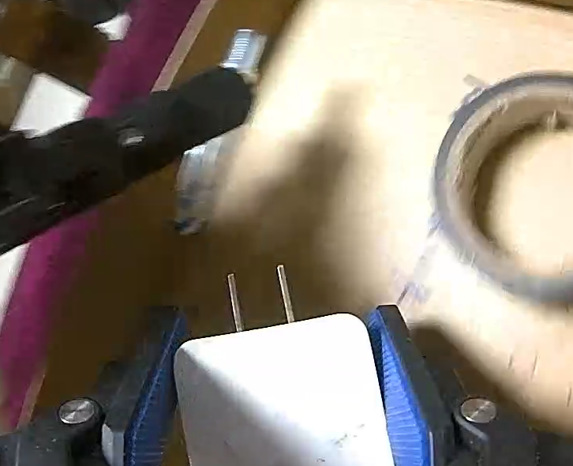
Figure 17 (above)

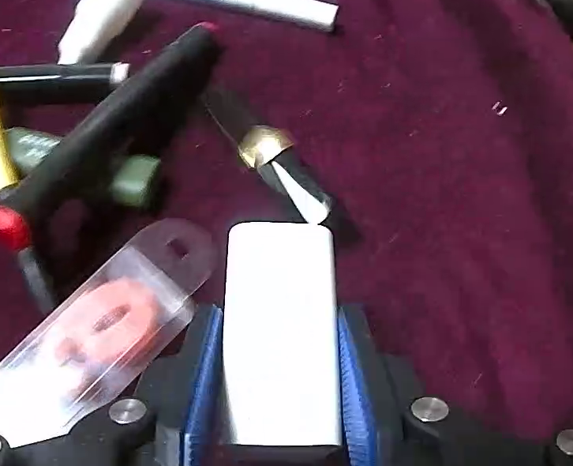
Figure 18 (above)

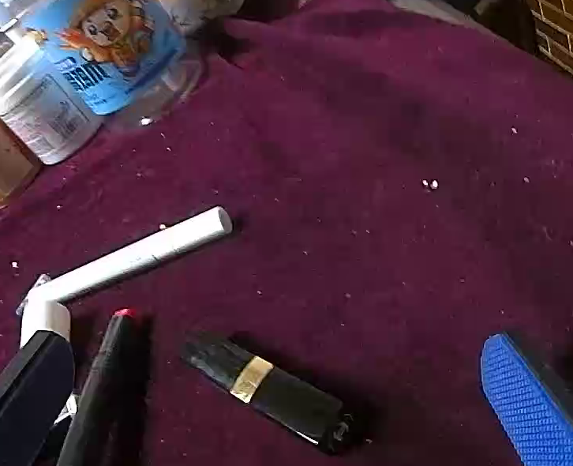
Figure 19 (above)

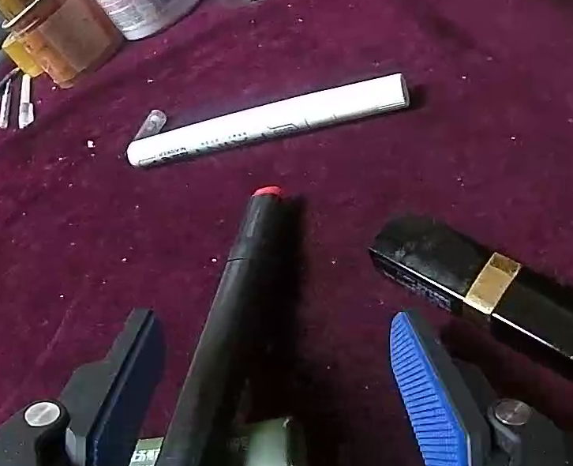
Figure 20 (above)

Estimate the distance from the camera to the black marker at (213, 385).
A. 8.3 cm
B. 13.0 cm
B
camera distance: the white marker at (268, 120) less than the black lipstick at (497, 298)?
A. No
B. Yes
A
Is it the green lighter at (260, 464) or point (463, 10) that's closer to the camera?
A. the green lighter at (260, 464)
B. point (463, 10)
A
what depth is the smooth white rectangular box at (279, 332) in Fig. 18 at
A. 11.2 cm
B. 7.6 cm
A
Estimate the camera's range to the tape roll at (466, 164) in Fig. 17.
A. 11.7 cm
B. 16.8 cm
A
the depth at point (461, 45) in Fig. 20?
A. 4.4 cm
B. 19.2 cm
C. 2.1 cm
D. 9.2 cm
B
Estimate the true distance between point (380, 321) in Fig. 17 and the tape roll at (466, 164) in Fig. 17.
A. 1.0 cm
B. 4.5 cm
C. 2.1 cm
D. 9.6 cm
B
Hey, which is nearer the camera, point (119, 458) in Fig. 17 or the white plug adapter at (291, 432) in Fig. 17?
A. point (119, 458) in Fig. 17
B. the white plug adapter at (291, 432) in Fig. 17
A
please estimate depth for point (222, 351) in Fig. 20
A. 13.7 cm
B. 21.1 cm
A
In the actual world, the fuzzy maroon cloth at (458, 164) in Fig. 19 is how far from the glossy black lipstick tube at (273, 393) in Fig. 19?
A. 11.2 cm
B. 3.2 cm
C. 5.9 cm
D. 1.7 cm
A
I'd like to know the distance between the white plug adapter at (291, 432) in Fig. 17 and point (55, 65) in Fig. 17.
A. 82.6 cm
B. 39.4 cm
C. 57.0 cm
A
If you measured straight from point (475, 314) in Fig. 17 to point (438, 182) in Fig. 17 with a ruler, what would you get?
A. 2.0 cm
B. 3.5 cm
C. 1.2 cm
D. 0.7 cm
B
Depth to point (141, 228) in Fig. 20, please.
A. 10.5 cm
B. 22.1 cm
B
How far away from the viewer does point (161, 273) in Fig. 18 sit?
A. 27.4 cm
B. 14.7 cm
B
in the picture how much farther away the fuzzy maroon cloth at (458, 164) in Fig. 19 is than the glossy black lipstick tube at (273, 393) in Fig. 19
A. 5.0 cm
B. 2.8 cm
B
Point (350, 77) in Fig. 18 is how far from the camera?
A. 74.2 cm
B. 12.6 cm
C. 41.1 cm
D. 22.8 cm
D
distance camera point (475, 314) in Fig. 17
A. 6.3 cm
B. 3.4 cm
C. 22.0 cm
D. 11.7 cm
D
